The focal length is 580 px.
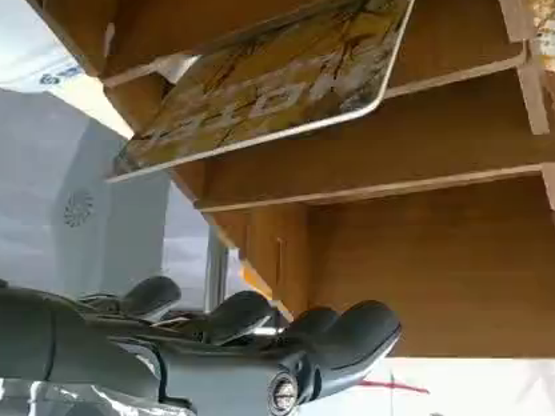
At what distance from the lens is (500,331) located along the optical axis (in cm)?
19.2

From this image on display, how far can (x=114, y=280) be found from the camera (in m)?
1.273

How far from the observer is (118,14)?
14.4 cm

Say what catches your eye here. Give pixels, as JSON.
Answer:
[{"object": "box", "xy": [420, 250]}]

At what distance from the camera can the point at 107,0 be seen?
14.2 centimetres
